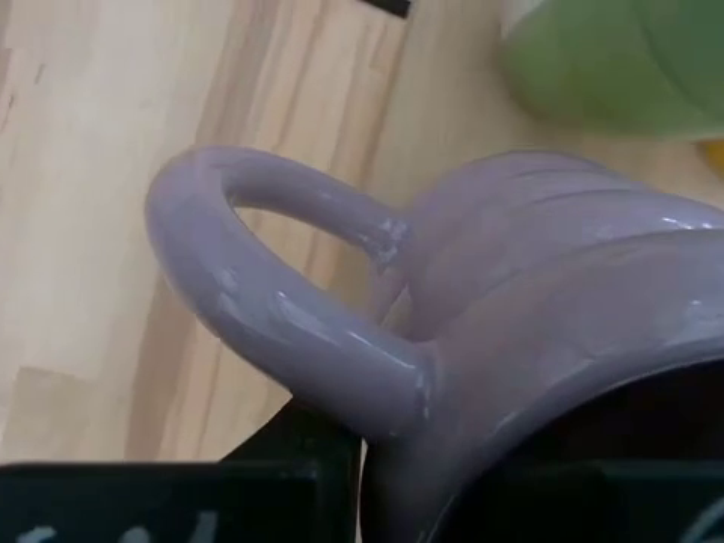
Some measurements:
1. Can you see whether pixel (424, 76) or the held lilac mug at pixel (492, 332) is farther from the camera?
pixel (424, 76)
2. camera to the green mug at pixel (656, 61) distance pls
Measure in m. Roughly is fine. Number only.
0.12
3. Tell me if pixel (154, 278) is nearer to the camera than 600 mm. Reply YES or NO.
YES
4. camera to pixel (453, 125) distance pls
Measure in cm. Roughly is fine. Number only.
18
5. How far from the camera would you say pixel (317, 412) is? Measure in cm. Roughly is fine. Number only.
7
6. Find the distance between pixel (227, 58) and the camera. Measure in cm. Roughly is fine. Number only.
29
